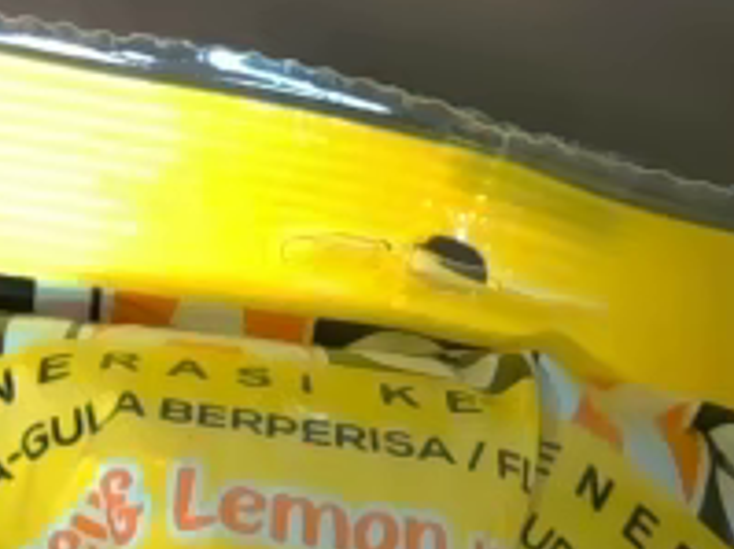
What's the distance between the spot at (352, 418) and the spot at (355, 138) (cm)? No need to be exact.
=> 2 centimetres.
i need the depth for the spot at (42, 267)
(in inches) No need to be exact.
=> 4 inches.
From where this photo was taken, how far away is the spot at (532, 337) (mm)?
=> 96 millimetres.
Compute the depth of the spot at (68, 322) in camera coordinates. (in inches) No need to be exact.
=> 4 inches.
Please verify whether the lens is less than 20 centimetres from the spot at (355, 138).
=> Yes.
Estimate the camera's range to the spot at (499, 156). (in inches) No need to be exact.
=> 4 inches.
